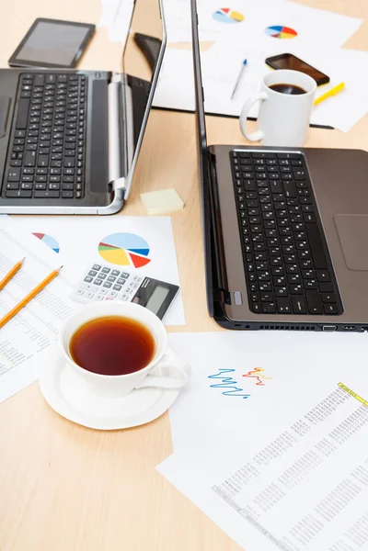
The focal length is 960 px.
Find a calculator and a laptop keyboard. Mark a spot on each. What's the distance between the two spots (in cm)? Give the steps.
Calculator: pixel (124, 288), depth ≈ 113.1 cm
Laptop keyboard: pixel (281, 236), depth ≈ 120.6 cm
Gap across the image ≈ 20.5 cm
Depth gap = 120.6 - 113.1 = 7.5 cm
Distance = √(gap across the image² + depth gap²) = √(20.5² + 7.5²) = 21.8 cm
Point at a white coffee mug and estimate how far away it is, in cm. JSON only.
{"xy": [140, 378], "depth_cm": 97.9}
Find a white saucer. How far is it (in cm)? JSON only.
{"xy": [97, 405], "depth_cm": 100.2}
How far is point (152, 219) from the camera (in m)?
1.244
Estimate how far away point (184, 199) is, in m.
1.278
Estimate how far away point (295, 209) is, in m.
1.250
